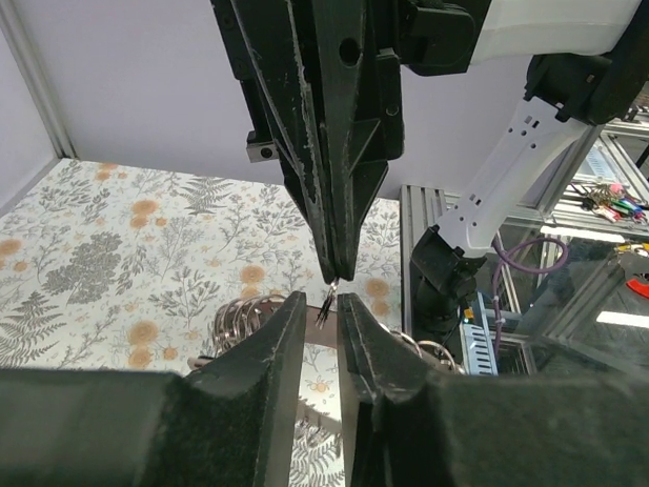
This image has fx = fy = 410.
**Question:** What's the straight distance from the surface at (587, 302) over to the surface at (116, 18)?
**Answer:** 0.935 m

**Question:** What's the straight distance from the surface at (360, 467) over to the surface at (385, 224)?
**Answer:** 0.724 m

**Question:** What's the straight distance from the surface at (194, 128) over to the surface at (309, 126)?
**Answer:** 0.750 m

